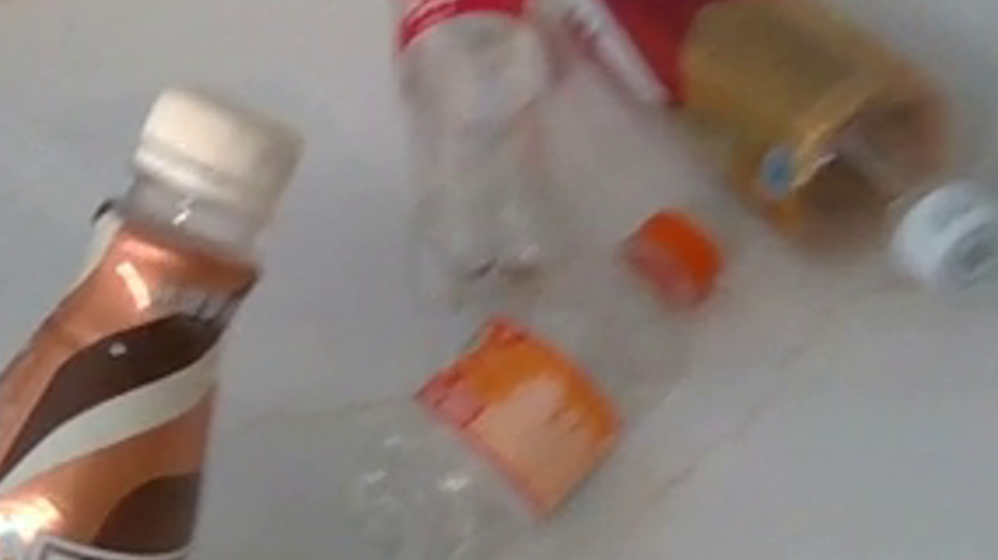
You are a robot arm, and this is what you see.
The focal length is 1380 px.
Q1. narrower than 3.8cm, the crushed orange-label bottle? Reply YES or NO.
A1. NO

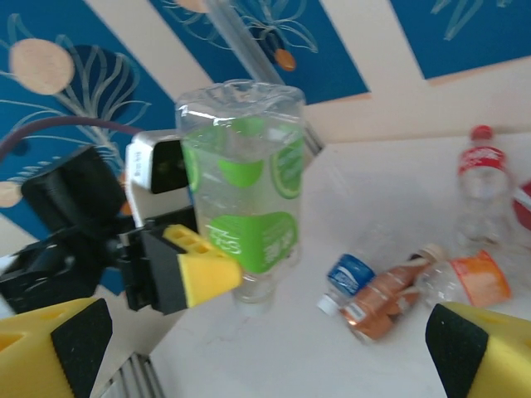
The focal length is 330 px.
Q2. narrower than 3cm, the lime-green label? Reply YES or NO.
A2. NO

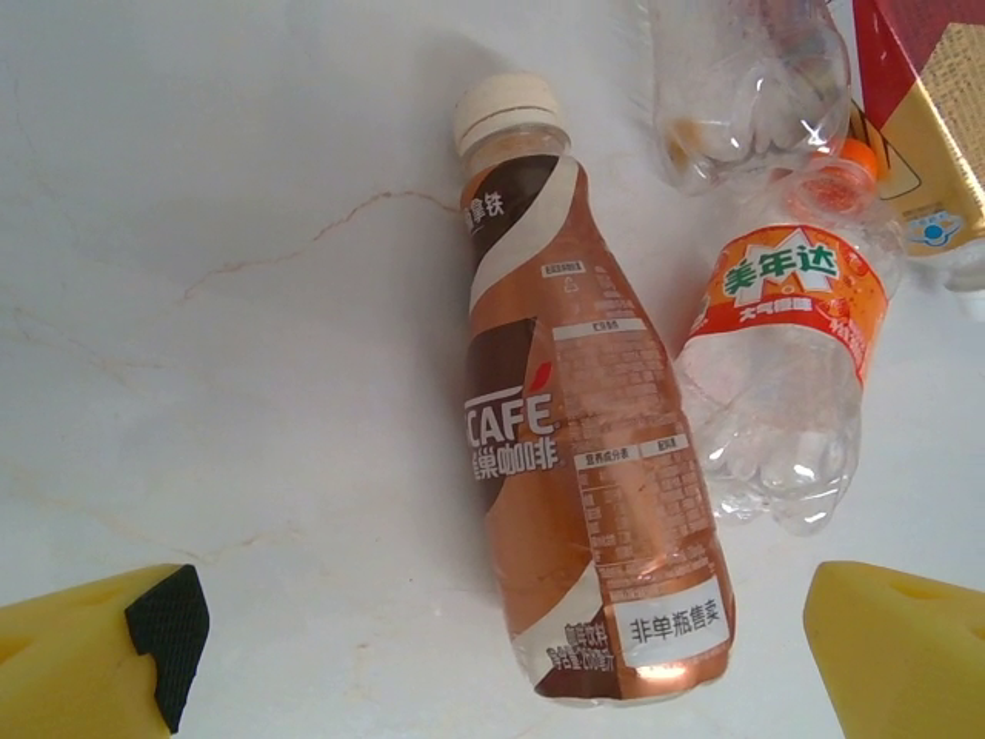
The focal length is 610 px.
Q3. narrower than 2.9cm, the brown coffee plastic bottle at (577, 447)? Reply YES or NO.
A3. NO

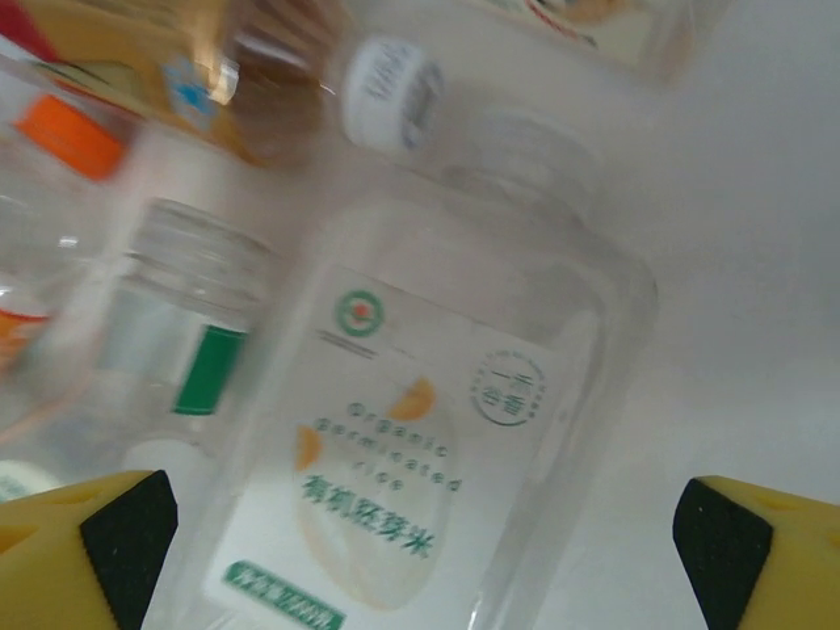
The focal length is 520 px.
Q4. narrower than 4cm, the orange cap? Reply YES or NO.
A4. YES

